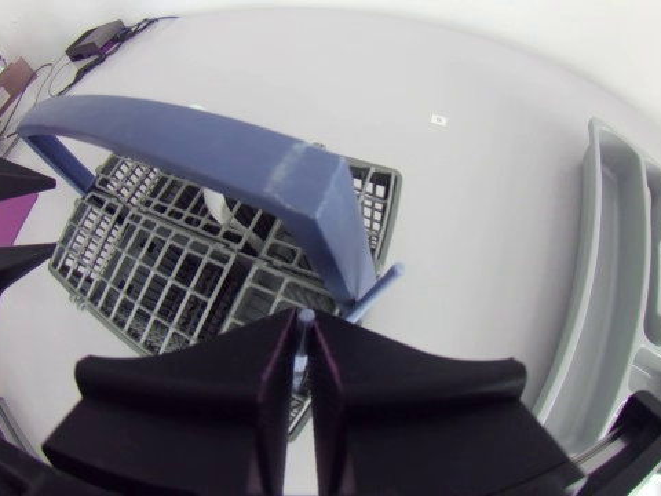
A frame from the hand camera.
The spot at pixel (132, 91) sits 444 mm from the camera.
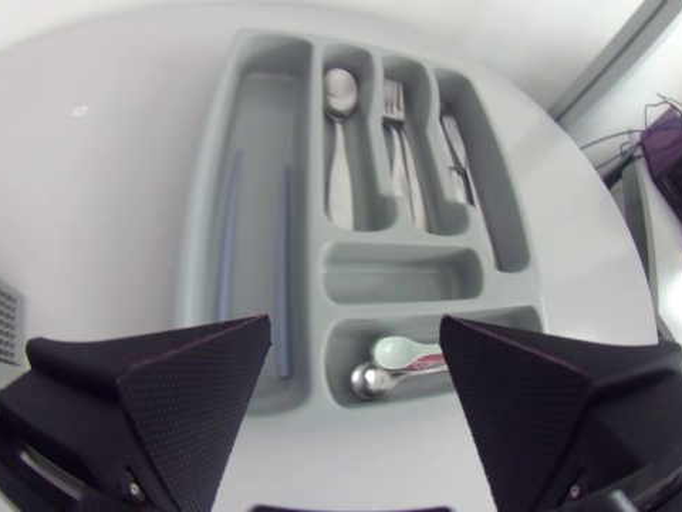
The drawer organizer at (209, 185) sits 217 mm from the camera.
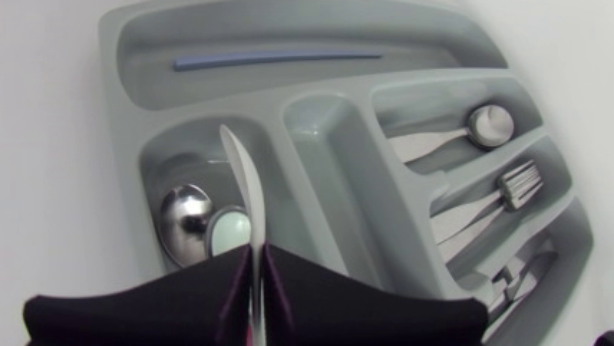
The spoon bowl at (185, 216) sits 132 mm from the camera.
